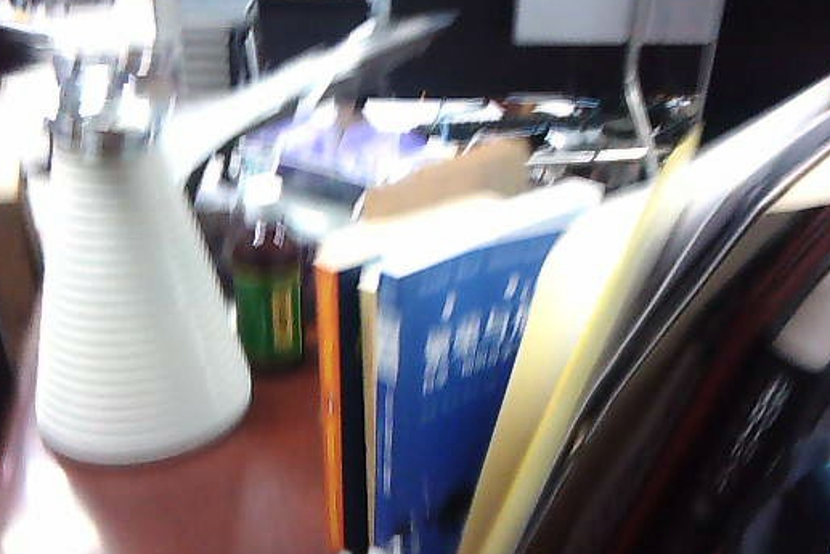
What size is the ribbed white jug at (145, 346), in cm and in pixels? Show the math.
Actual size ≈ 24.0 cm
Edges: (139, 462), (156, 141)
Apparent size = √((156 - 139)² + (462 - 141)²) = 321 px
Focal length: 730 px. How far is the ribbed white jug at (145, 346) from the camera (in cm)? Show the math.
Distance = focal length × actual size / apparent size = 730 × 24.0 / 321 = 54.6 cm
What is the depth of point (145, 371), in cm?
54.2
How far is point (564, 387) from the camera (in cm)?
26.5
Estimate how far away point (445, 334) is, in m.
0.374
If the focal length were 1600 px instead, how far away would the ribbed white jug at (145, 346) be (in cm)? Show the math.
Distance = focal length × actual size / apparent size = 1600 × 24.0 / 321 = 119.6 cm
